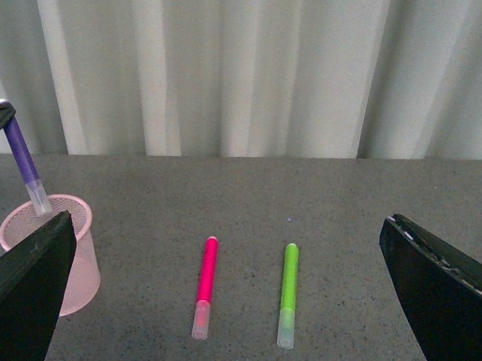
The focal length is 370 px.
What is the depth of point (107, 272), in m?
0.44
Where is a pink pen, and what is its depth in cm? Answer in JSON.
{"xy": [211, 255], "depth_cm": 43.9}
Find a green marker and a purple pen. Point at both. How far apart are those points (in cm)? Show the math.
Green marker: pixel (285, 339), depth ≈ 35.7 cm
Purple pen: pixel (36, 190), depth ≈ 35.2 cm
Difference across the image ≈ 27.9 cm
Depth difference = 35.7 − 35.2 = 0.5 cm
Distance = √(difference across the image² + depth difference²) = √(27.9² + 0.5²) = 27.9 cm
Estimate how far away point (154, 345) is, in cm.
36.2
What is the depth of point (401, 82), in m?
0.59
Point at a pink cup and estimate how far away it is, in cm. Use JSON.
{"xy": [21, 223], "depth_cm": 35.9}
